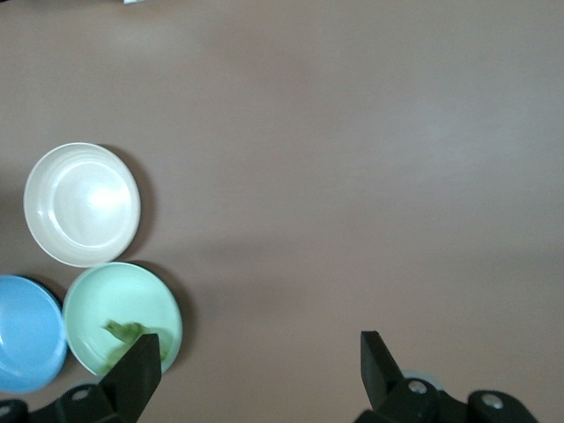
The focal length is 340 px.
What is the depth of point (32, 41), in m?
0.541
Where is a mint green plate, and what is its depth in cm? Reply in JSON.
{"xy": [122, 293], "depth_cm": 55.1}
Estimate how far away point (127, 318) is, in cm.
55.3
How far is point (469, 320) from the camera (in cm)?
49.3
